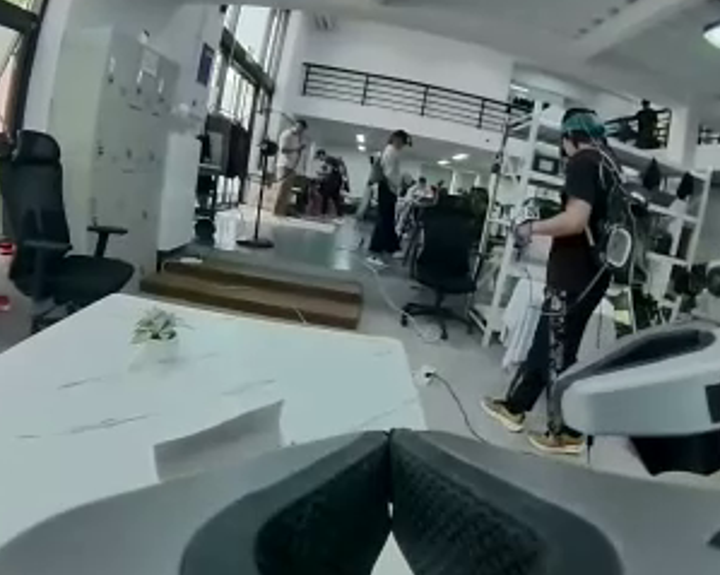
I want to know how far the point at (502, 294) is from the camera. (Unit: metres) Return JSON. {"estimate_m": 2.80}
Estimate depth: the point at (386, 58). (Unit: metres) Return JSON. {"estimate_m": 3.91}
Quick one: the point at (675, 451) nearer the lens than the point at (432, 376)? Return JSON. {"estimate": true}
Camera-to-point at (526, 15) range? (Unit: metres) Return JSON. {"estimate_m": 2.51}
